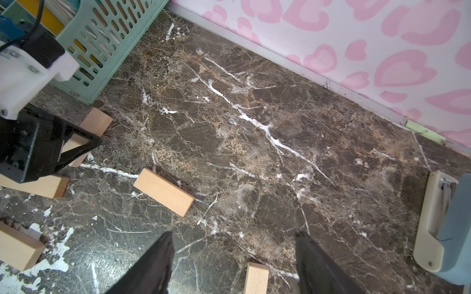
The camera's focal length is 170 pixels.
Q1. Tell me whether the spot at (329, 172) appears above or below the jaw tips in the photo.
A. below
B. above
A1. B.

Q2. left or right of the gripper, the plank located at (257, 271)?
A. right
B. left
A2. A.

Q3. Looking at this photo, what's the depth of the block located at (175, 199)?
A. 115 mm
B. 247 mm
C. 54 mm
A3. B.

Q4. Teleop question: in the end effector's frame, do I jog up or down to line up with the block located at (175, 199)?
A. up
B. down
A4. B.

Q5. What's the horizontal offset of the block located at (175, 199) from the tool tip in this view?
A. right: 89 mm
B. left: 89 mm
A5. B.

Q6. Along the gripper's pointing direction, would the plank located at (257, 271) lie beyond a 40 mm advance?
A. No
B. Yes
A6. B.

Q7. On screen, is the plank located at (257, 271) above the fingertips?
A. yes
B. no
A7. B.

